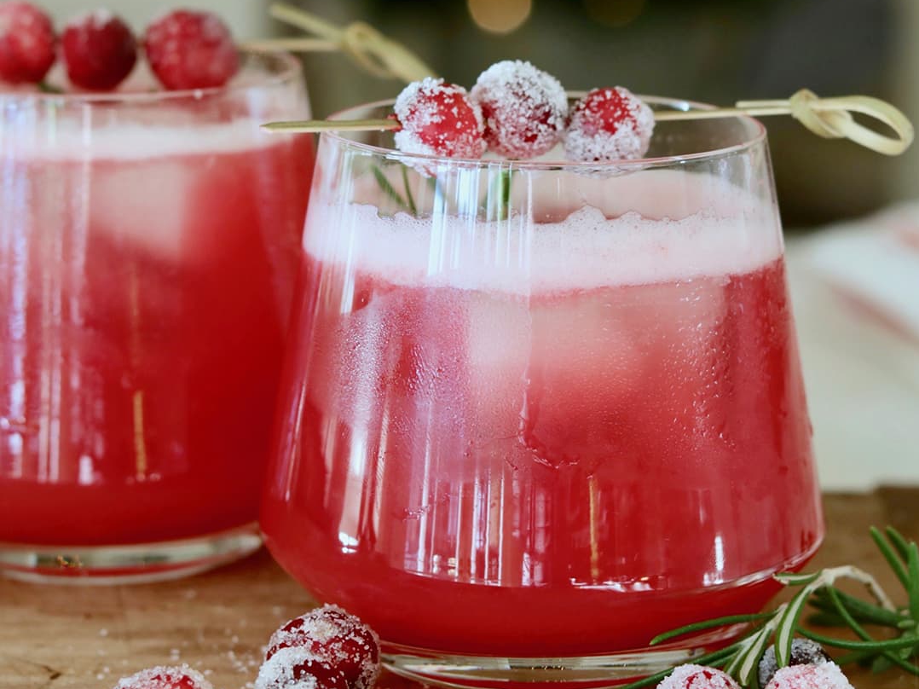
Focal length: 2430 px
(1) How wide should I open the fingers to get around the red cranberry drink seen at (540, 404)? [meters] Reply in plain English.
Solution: 0.104 metres wide.
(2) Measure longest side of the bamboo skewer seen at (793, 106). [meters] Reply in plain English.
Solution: I'd put the bamboo skewer seen at (793, 106) at 0.113 metres.
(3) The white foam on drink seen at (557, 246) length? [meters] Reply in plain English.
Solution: Roughly 0.079 metres at its longest.
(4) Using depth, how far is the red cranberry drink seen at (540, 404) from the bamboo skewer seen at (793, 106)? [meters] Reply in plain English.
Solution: About 0.071 metres.
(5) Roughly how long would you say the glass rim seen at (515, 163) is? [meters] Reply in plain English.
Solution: Somewhere around 0.079 metres.
